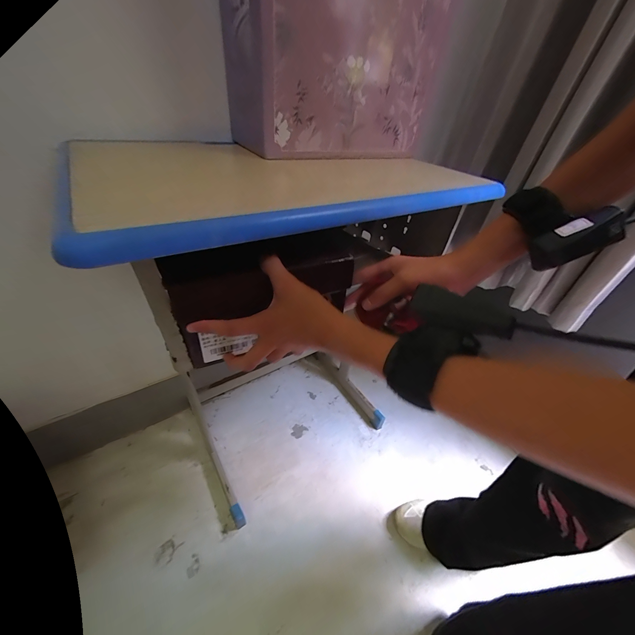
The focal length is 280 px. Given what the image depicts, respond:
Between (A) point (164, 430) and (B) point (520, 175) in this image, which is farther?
(A) point (164, 430)

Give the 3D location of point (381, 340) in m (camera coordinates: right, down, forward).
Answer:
(0.052, 0.018, 0.224)

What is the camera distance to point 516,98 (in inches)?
24.69

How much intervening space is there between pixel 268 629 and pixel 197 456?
40.0cm

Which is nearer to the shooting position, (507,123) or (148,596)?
(148,596)

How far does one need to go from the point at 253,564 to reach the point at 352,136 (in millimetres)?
898

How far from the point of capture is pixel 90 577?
1.853 feet

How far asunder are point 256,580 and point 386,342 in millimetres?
688

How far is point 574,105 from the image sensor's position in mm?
500

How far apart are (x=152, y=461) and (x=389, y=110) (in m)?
0.99

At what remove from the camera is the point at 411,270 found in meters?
0.30

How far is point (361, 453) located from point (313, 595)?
1.091ft

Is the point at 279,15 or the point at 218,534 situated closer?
the point at 279,15

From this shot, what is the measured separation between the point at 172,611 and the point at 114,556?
0.17 meters

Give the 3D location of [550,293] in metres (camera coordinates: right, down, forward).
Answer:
(0.522, -0.055, 0.617)

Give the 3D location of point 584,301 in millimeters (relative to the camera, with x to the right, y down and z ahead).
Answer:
(538, -32, 555)

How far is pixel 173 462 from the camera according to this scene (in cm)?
75.6

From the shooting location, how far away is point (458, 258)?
0.966ft

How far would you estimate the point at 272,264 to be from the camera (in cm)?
28.0

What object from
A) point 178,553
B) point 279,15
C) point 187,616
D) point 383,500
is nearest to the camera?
point 279,15

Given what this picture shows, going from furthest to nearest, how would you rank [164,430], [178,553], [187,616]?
[164,430] → [178,553] → [187,616]

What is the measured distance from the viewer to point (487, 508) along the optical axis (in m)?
0.57

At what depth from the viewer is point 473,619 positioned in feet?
1.53
